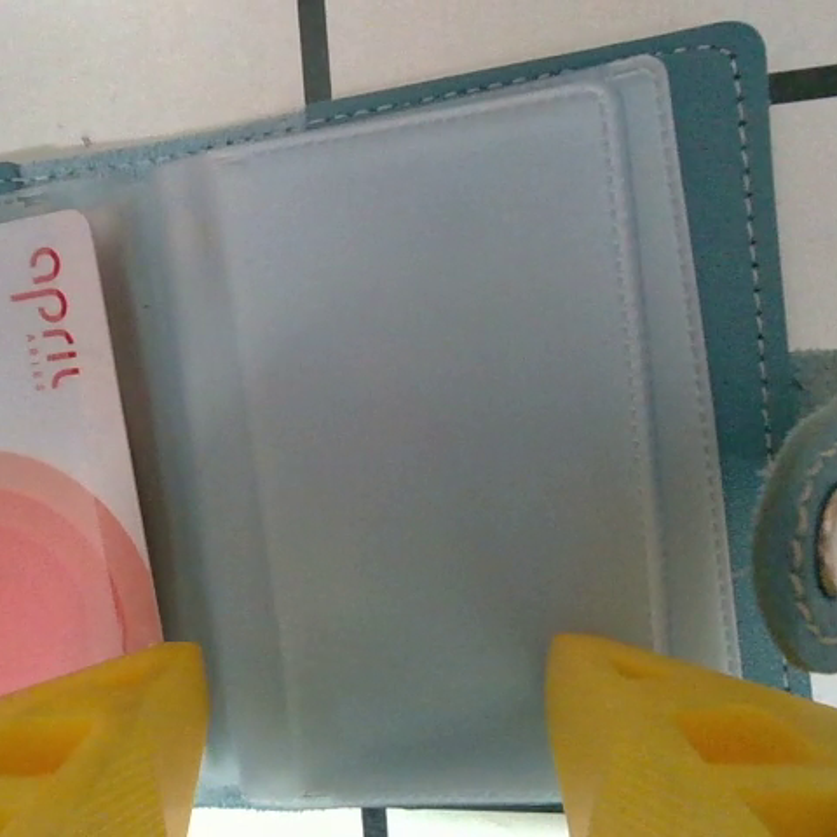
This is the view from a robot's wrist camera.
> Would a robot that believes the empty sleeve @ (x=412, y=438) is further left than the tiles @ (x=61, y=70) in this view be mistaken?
Yes.
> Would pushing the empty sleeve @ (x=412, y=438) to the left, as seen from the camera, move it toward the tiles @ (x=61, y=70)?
Yes.
